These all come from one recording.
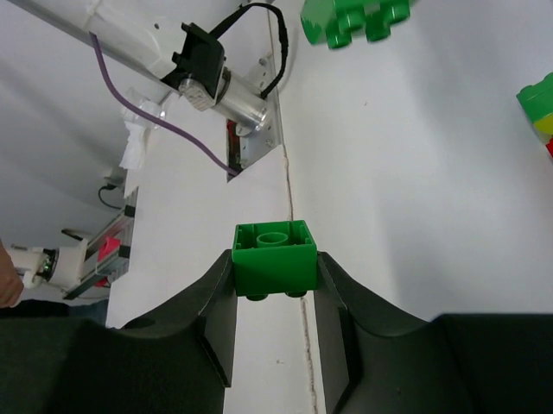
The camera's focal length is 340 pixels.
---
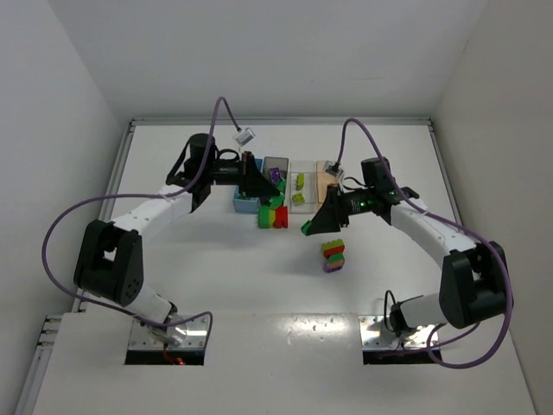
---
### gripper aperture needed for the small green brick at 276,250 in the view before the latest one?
approximately 3.2 cm

